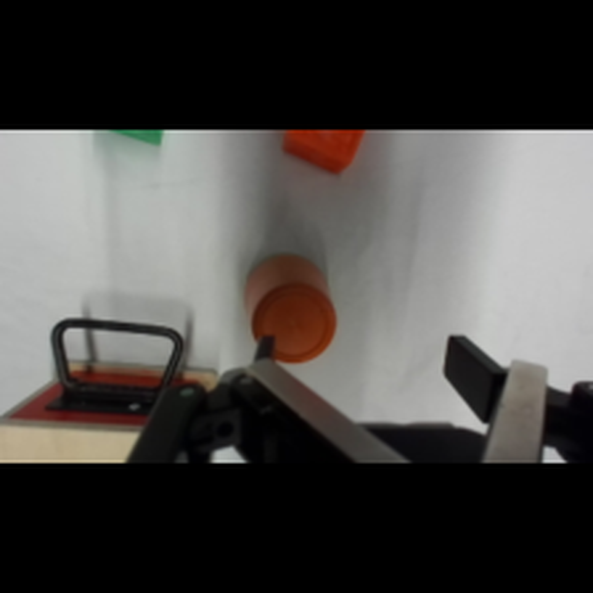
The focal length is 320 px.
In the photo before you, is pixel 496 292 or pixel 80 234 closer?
pixel 80 234

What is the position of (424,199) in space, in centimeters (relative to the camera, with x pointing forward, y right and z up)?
(30.1, 12.0, 9.5)

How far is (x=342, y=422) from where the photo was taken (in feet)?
0.270

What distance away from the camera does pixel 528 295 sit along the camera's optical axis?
1.079ft

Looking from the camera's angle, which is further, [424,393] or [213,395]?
[424,393]

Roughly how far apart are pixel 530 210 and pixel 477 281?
0.083 metres

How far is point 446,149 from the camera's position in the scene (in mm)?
292

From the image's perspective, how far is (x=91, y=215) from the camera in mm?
285

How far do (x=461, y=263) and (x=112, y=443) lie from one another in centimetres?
33.4

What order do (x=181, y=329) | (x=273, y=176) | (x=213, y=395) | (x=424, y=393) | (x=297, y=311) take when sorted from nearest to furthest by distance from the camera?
1. (x=213, y=395)
2. (x=297, y=311)
3. (x=273, y=176)
4. (x=181, y=329)
5. (x=424, y=393)

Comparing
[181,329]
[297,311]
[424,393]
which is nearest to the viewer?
[297,311]

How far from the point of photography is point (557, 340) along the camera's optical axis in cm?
34.3

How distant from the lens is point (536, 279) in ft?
1.069

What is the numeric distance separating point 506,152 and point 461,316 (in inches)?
6.28

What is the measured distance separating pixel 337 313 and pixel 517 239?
0.628 feet

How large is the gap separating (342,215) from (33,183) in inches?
10.72

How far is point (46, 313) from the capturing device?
30.2 cm

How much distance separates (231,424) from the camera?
0.104m

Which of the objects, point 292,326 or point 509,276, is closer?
point 292,326

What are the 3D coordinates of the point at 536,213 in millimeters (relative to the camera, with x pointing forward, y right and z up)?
(311, 231, 85)

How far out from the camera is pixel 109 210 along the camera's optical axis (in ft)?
0.935

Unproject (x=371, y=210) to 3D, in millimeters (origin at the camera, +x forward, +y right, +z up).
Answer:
(300, 70, 85)

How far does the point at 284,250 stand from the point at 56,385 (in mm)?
231
